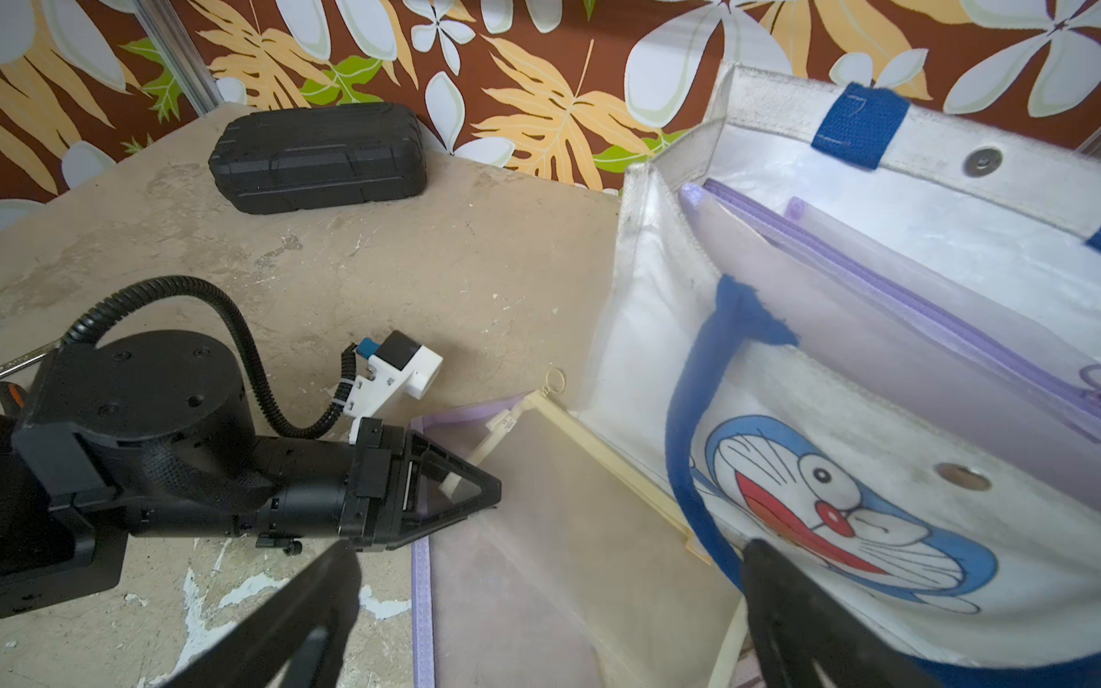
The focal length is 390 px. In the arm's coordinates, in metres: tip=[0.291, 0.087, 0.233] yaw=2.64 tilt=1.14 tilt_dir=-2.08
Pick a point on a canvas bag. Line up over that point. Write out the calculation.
Canvas bag: at (644, 333)
Spot straight below the gripper: (543, 634)
Gap right in the picture ≈ 0.055 m
Gap up in the picture ≈ 0.124 m
Picture right, in the arm's axes = (cos(yaw), sin(yaw)) = (cos(2.64), sin(2.64)) = (-0.877, 0.481)
Picture up, in the arm's axes = (-sin(yaw), cos(yaw)) = (-0.481, -0.877)
Move = gap right × picture right + gap up × picture up = 0.055 × (-0.877, 0.481) + 0.124 × (-0.481, -0.877) = (-0.108, -0.082) m
Target = tip + move = (0.291, 0.087) + (-0.108, -0.082) = (0.183, 0.005) m
Length of the move = √((-0.108)² + (-0.082)²) = 0.136 m
Lined up before moving (within 0.02 m)? 0.136 ≥ 0.02, so no
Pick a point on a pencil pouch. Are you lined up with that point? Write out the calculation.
Pencil pouch: at (583, 478)
Spot straight below the gripper: (543, 634)
Gap right in the picture ≈ 0.033 m
Gap up in the picture ≈ 0.100 m
Picture right, in the arm's axes = (cos(yaw), sin(yaw)) = (cos(2.64), sin(2.64)) = (-0.877, 0.481)
Picture up, in the arm's axes = (-sin(yaw), cos(yaw)) = (-0.481, -0.877)
Move = gap right × picture right + gap up × picture up = 0.033 × (-0.877, 0.481) + 0.100 × (-0.481, -0.877) = (-0.077, -0.072) m
Target = tip + move = (0.291, 0.087) + (-0.077, -0.072) = (0.214, 0.015) m
Length of the move = √((-0.077)² + (-0.072)²) = 0.105 m
Lined up (within 0.02 m)? 0.105 ≥ 0.02, so no
